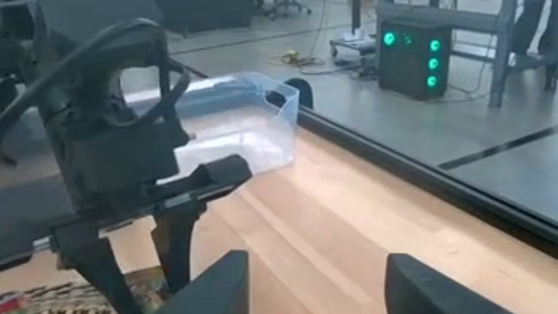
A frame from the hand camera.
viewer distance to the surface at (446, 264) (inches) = 15.1
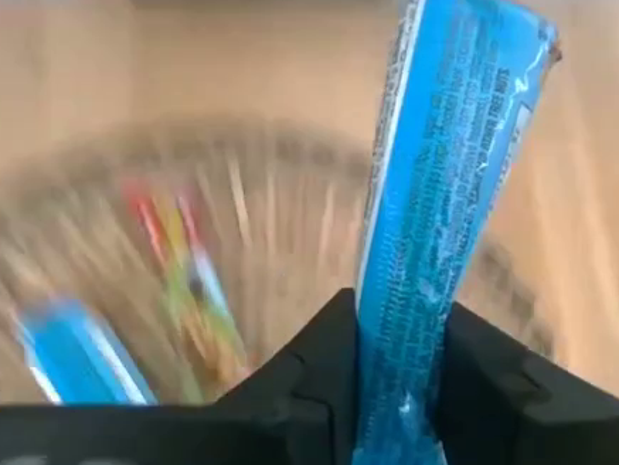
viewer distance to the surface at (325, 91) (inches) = 10.6
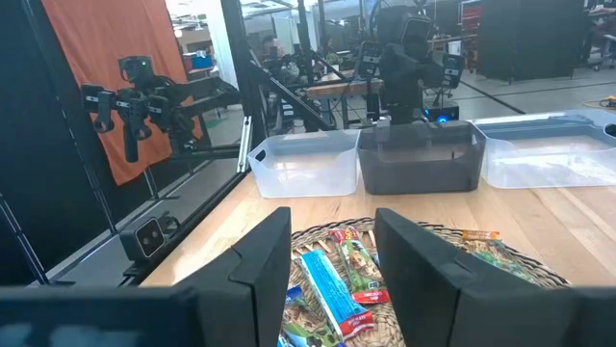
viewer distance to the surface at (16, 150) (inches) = 68.4
